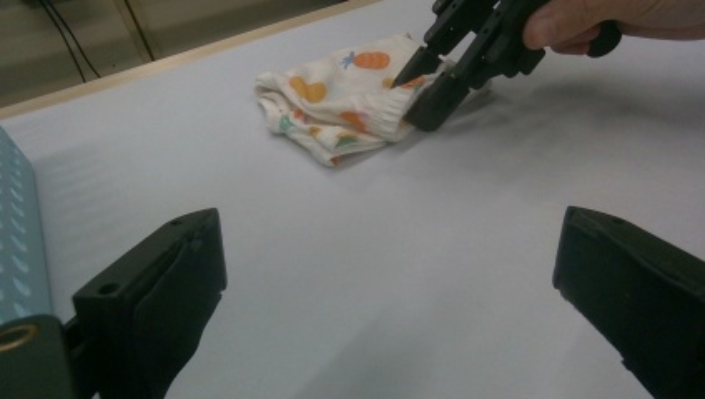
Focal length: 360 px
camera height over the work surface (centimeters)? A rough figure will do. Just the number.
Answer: 14
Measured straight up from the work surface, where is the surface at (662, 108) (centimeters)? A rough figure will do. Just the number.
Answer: 0
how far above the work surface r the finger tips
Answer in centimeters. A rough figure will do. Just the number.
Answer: 6
